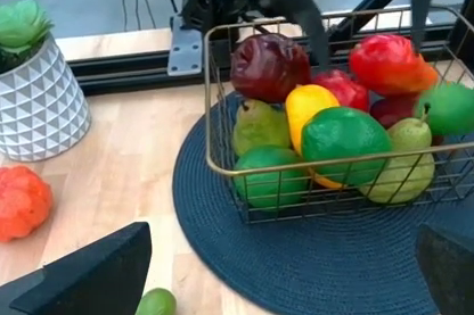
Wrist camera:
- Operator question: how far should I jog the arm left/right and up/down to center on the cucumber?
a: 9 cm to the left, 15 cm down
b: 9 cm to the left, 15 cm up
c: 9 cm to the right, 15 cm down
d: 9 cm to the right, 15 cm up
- a: 9 cm to the left, 15 cm down
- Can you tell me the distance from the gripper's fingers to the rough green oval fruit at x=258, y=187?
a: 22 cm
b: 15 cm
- a: 22 cm
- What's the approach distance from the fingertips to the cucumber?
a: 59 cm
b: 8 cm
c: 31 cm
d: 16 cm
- d: 16 cm
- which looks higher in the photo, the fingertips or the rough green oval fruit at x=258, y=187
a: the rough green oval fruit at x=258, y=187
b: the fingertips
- a: the rough green oval fruit at x=258, y=187
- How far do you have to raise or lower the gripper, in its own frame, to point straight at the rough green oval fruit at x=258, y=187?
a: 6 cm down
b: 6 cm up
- a: 6 cm down
